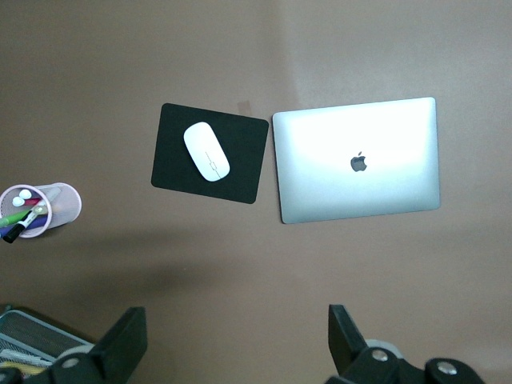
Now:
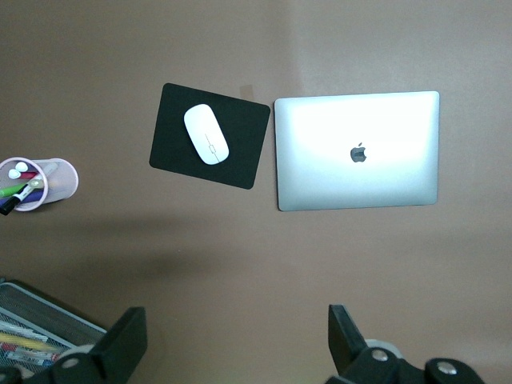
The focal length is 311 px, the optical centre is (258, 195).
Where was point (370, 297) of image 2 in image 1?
[379, 305]
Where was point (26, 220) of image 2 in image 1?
[30, 246]
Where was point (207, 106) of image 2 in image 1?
[206, 123]
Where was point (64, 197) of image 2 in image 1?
[68, 221]
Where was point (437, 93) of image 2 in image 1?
[433, 99]
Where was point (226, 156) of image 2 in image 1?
[227, 172]
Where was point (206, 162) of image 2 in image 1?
[207, 179]
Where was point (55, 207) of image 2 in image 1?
[59, 231]
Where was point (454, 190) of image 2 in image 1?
[457, 193]
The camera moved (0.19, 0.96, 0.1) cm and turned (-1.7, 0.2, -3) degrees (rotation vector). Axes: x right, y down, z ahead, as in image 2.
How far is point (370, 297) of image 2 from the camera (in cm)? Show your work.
Same point in image 1: (379, 305)
Lens distortion: small
With the camera's turn undone = (379, 305) rotated by (1.7, -0.2, 3) degrees = (371, 301)
Parallax in y = 301 - 297 = 4 px, too small to triangulate
Depth by eye ≈ 62.5 cm
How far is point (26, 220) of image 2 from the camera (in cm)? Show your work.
Same point in image 1: (30, 246)
Lens distortion: small
With the camera's turn undone = (30, 246) rotated by (1.7, -0.2, 3) degrees = (27, 225)
Parallax in y = 225 - 220 = 5 px, too small to triangulate
Depth by eye ≈ 62.3 cm
